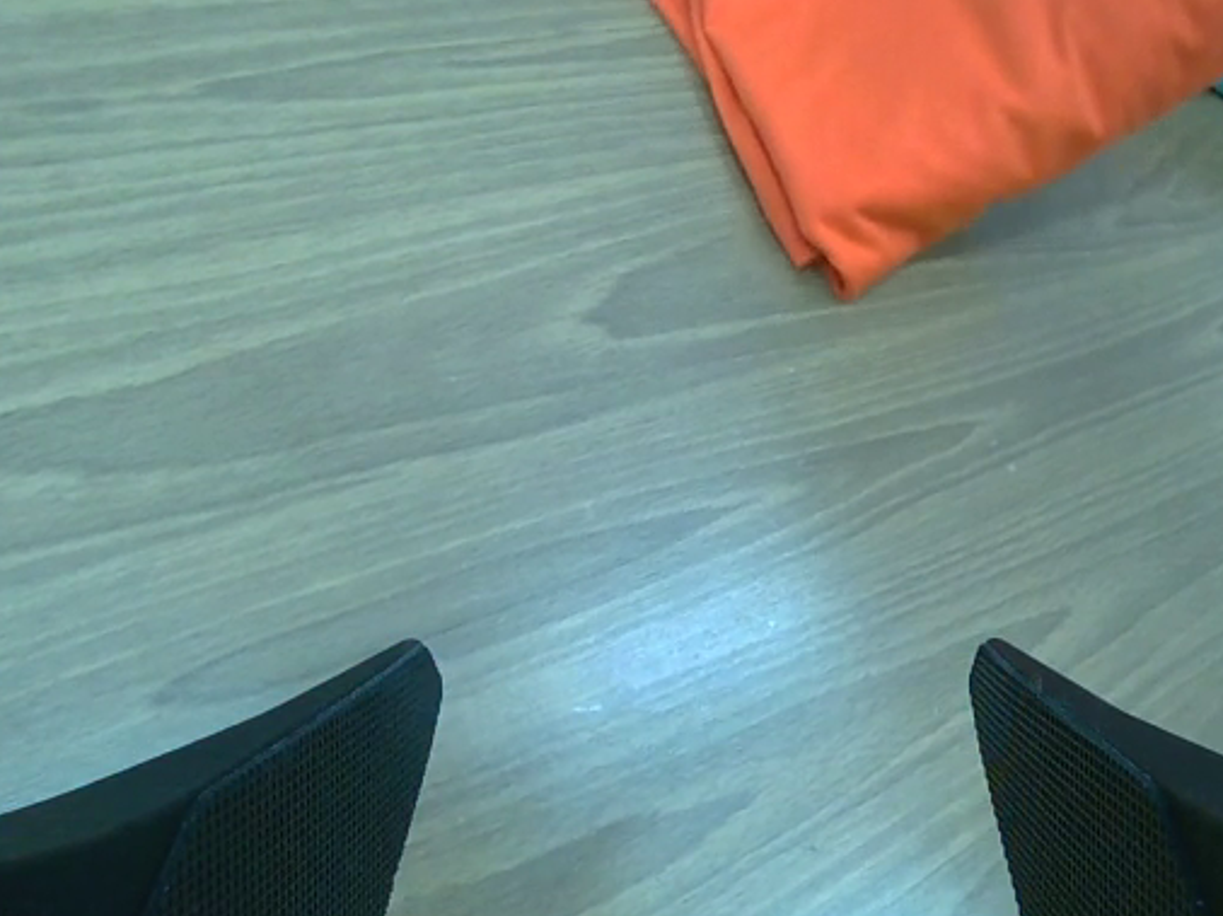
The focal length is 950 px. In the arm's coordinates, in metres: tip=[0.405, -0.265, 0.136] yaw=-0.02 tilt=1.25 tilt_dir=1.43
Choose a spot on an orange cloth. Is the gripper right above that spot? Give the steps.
Orange cloth: pixel (895, 90)
Where the gripper would land: (558, 757)
Offset right in the image ≈ 0.089 m
Offset up in the image ≈ 0.217 m
Image right, in the arm's axes = (cos(yaw), sin(yaw)) = (cos(-0.02), sin(-0.02)) = (1.000, -0.020)
Image up, in the arm's axes = (-sin(yaw), cos(yaw)) = (0.020, 1.000)
Move = offset right × image right + offset up × image up = 0.089 × (1.000, -0.020) + 0.217 × (0.020, 1.000) = (0.093, 0.215) m
Goal = tip + move = (0.405, -0.265) + (0.093, 0.215) = (0.498, -0.050) m
Length of the move = √(0.093² + 0.215²) = 0.234 m
Lined up (within 0.02 m)? 0.234 ≥ 0.02, so no
